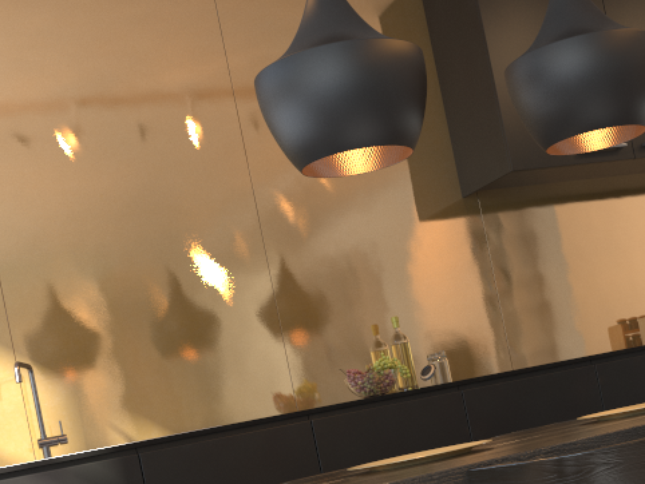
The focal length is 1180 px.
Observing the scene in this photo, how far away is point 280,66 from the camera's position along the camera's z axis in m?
2.77

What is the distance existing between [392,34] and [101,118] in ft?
4.62

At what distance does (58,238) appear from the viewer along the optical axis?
482 cm

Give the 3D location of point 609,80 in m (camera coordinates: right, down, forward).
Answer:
(0.72, -0.40, 2.98)

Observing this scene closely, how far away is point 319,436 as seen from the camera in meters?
4.27

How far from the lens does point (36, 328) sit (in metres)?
4.71

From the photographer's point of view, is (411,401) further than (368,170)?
Yes

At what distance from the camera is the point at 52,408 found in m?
4.67

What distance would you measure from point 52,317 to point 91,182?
571 mm

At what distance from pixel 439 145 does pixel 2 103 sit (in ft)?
6.20

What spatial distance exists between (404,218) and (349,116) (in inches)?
105

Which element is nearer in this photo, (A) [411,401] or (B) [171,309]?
(A) [411,401]

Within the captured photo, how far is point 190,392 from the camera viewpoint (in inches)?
191

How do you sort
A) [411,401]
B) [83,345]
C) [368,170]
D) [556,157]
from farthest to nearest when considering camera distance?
[556,157] → [83,345] → [411,401] → [368,170]

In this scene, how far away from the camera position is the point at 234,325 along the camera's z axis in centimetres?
499

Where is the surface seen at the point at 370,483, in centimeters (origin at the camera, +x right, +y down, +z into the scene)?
(9, 46, 224)

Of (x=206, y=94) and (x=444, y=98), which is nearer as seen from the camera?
(x=206, y=94)

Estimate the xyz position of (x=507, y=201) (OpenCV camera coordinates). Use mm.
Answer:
(873, -194, 5589)

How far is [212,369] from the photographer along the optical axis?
4.92 meters

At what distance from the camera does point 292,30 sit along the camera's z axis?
17.7 feet

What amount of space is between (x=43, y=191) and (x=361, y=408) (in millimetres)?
1540

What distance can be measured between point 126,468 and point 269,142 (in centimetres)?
175

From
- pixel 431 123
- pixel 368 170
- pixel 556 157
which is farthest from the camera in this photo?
pixel 431 123
